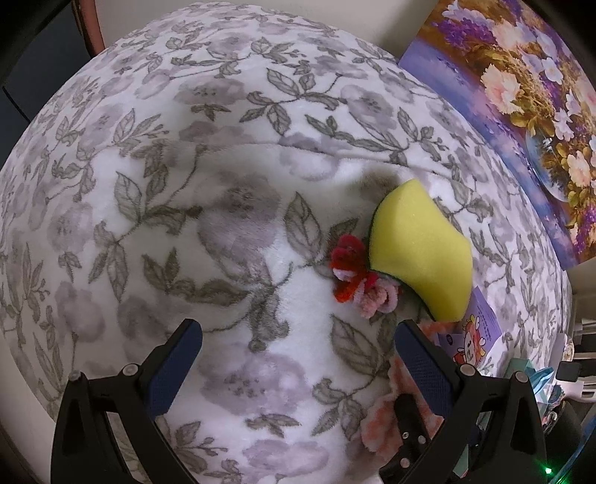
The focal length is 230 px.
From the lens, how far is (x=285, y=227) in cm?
15.8

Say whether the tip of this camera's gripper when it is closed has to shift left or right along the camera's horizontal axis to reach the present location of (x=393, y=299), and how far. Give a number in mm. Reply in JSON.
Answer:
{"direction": "right", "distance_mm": 63}

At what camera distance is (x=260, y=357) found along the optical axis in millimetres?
140

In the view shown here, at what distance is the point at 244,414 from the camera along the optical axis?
129mm

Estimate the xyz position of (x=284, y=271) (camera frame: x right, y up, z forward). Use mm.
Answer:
(-8, -10, 153)

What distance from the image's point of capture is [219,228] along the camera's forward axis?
0.493 feet

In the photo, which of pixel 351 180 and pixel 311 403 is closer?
pixel 311 403

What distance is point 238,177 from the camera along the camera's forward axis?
0.155 metres

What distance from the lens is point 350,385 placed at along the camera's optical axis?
145 mm

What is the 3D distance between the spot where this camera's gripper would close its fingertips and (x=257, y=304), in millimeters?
30

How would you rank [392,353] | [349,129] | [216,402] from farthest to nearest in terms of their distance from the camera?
[349,129]
[392,353]
[216,402]

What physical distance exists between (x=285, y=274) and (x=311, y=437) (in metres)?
0.127

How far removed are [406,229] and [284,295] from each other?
0.287 ft

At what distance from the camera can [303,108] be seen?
0.183 m

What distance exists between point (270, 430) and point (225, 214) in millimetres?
160

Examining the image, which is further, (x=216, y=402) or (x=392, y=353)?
(x=392, y=353)

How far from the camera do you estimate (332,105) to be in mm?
190

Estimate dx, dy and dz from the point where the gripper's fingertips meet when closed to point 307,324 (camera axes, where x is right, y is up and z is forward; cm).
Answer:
(0.7, -1.1, 1.8)

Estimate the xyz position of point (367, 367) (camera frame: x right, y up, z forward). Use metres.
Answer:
(0.052, -0.083, 0.149)

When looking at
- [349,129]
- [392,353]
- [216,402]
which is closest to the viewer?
[216,402]

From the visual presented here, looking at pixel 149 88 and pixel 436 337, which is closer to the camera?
pixel 436 337

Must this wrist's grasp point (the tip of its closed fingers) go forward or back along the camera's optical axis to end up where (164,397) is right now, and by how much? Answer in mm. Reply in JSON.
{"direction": "back", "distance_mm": 68}

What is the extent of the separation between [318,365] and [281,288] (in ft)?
0.195

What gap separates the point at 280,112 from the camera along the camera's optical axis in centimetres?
17.8

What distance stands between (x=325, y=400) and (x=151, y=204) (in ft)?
0.634

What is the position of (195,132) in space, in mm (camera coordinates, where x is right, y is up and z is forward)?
(-86, 105, 161)

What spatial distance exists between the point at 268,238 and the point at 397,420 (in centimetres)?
17.5
